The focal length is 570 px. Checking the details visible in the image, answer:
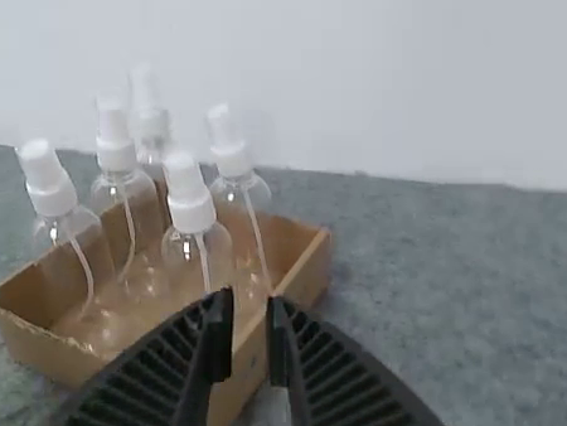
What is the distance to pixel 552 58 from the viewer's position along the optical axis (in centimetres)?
49.6

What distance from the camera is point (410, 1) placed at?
0.49m

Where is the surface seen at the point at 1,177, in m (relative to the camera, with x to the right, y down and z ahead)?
(-0.294, -0.038, 0.600)

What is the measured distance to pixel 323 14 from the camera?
0.51 meters

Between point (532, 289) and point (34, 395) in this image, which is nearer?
point (34, 395)

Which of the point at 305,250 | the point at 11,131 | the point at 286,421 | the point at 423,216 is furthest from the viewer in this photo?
the point at 11,131

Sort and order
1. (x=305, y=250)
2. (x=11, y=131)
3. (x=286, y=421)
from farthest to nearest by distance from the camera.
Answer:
(x=11, y=131)
(x=305, y=250)
(x=286, y=421)

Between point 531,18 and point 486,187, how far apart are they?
0.558 feet

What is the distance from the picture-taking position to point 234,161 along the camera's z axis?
36.1 centimetres

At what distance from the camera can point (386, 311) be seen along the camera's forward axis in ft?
1.41

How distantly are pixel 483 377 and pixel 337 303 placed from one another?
11.4 centimetres

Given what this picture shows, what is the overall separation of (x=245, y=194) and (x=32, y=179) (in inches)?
5.08

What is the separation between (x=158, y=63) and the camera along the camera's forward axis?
0.57 metres

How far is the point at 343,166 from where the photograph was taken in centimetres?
59.7

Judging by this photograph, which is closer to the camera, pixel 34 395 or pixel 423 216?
pixel 34 395

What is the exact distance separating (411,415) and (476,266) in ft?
1.34

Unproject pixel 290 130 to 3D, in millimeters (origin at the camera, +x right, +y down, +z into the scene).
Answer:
(7, -85, 583)

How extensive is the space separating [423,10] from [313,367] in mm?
453

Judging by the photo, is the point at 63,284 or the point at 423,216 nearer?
the point at 63,284

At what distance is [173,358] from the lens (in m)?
0.10

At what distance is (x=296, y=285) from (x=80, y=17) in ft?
1.19

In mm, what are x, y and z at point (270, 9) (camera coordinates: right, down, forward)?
(-12, -186, 515)

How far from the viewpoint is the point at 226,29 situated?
53.3 centimetres
